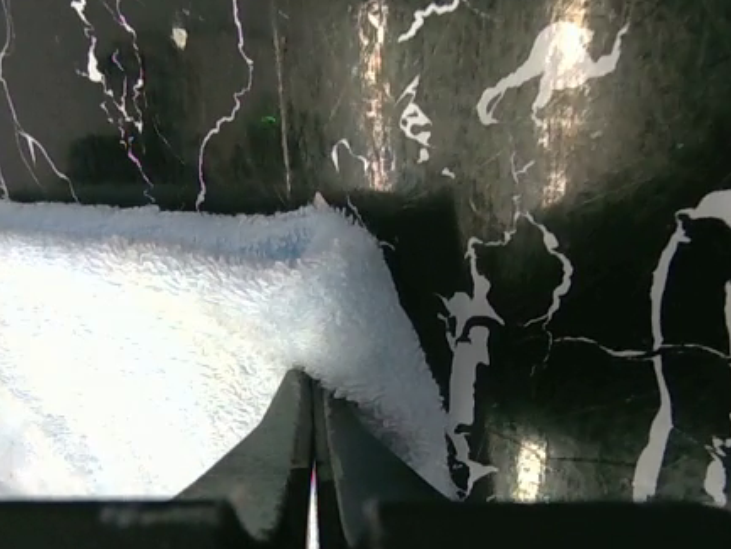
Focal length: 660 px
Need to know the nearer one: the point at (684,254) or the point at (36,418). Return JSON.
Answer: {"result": "point at (684,254)"}
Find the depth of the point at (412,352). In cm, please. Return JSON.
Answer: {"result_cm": 13.1}
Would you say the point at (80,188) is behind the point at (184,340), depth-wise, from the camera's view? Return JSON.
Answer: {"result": true}
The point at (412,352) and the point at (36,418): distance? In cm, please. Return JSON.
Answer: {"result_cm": 18.6}
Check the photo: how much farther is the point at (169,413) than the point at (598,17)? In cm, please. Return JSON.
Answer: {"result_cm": 9.5}
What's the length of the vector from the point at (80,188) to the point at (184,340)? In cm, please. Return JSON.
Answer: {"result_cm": 6.5}
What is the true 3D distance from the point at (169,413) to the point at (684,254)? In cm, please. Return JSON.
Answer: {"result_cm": 14.2}
